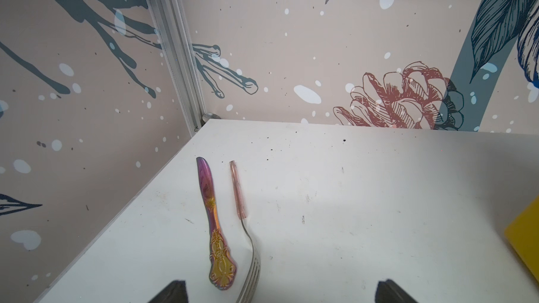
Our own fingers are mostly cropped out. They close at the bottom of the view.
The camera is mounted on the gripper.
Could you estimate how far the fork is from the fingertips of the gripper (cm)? Approximately 12 centimetres
